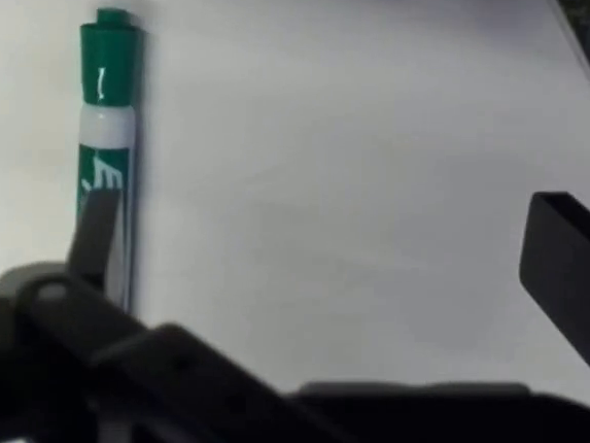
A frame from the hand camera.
Turning the image 90 degrees counterclockwise, in which half would the green cap at (x=109, y=37) land, bottom or top?
=> Bottom
Within the frame, could more equal-width items be lined up side by side to the left of the green cap at (x=109, y=37) than to its right?
=> No
